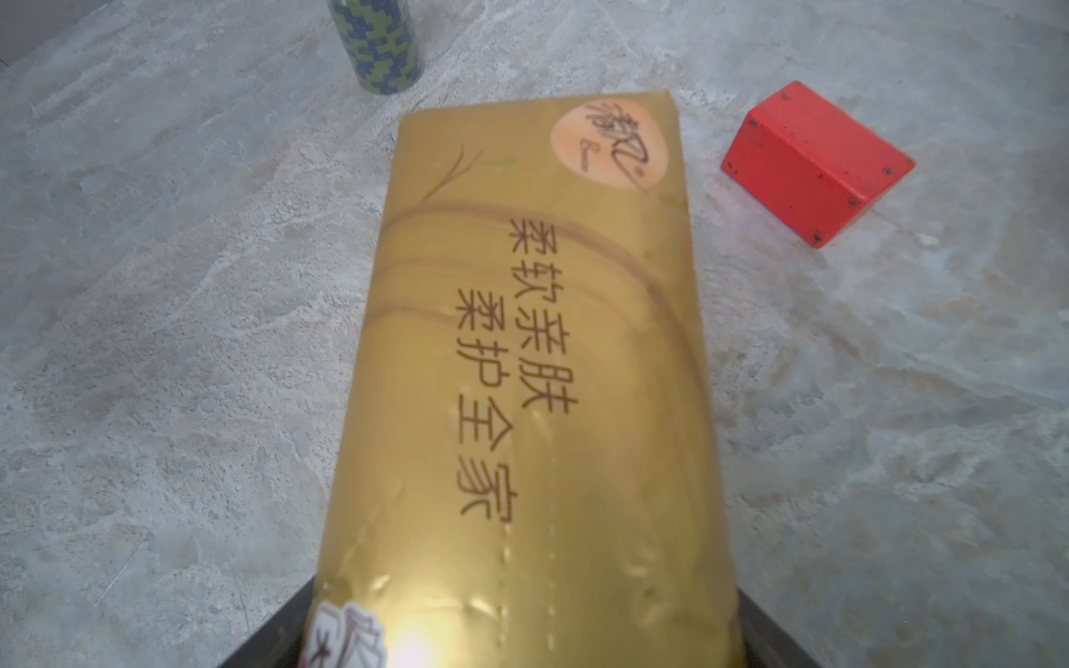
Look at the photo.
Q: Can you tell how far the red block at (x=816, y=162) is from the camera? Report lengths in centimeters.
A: Around 14.9 cm
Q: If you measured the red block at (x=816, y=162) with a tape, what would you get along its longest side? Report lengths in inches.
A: Around 2.3 in
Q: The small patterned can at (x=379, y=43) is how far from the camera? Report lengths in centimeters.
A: Around 20.7 cm
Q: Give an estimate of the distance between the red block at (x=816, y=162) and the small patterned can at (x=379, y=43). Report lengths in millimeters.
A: Around 222 mm
